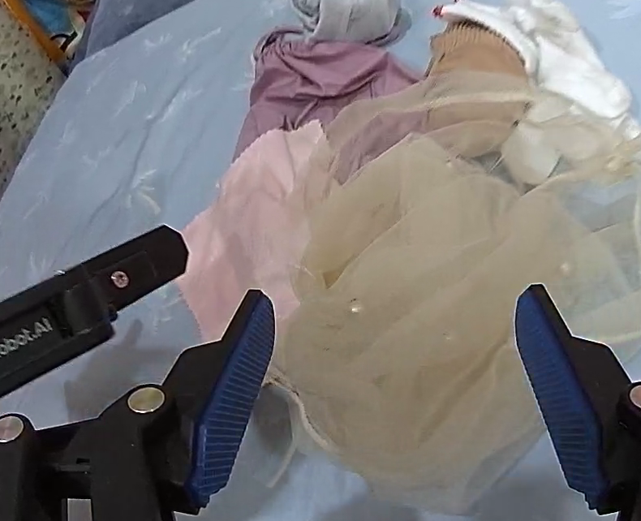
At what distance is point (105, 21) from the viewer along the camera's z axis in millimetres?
615

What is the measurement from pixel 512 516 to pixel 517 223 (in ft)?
0.322

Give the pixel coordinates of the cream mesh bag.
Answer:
(457,273)

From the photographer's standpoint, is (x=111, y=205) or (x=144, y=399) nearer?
(x=144, y=399)

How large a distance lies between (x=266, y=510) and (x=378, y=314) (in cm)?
10.8

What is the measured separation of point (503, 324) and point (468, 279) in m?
0.016

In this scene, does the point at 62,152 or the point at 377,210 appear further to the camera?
the point at 62,152

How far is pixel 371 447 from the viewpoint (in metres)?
0.141

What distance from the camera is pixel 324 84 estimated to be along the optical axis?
0.872 feet

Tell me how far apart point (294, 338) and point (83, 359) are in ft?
0.636

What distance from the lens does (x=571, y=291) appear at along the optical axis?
0.146 m

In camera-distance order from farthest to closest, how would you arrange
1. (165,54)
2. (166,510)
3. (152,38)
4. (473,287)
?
(152,38)
(165,54)
(473,287)
(166,510)

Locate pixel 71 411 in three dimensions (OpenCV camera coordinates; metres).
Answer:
(-0.146, 0.092, 0.259)

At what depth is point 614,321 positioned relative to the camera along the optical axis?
0.147 m

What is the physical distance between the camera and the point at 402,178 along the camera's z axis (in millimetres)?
145

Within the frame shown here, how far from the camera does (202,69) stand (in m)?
0.380

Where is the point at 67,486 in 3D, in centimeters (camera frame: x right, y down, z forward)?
(-4.5, 4.1, 7.4)

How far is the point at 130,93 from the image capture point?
1.415 ft
